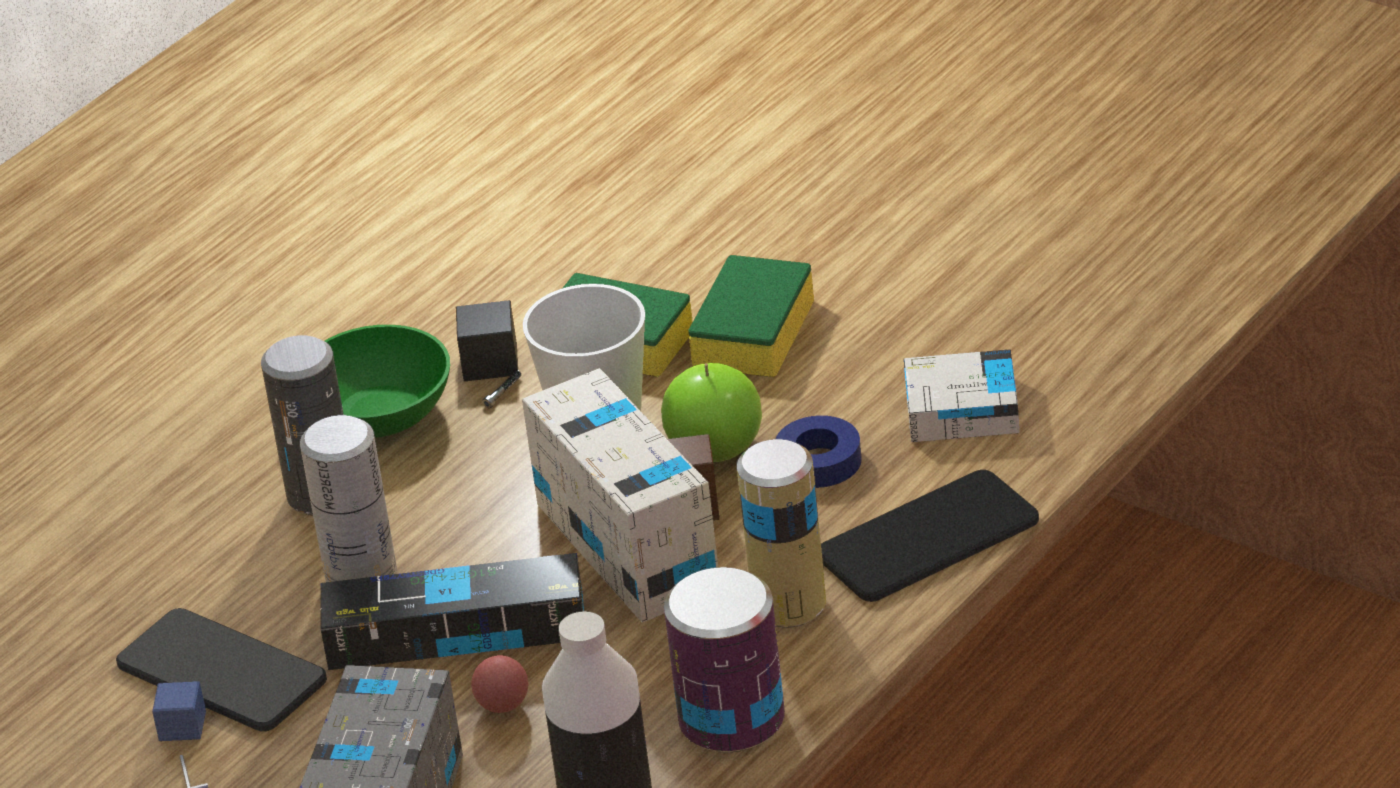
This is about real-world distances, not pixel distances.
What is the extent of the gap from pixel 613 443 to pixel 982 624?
3.400ft

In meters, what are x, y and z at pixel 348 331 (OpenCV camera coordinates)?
(-0.272, -0.048, 3.303)

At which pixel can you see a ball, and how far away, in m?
[499, 684], 2.963 m

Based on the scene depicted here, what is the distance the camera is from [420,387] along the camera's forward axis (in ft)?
10.805

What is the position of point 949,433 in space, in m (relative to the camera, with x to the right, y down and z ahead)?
(0.186, 0.030, 3.189)

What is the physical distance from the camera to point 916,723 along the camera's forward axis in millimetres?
3923

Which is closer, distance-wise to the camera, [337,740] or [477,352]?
[337,740]

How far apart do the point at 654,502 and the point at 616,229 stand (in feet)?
1.651

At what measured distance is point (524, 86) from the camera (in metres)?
3.645

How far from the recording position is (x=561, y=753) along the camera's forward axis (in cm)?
283.7

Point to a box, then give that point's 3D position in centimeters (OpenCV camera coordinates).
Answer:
[961, 395], at (19.5, 0.1, 318.9)

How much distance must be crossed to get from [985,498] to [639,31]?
747 millimetres

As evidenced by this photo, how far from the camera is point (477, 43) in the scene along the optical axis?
3709 millimetres

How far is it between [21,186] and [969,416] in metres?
0.896

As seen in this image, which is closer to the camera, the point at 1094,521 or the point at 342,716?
the point at 342,716

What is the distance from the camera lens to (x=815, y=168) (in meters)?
3.502

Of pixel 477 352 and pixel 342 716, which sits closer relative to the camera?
pixel 342 716

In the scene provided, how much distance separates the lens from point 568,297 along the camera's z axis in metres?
3.220

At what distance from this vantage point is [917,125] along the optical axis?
354.0 centimetres
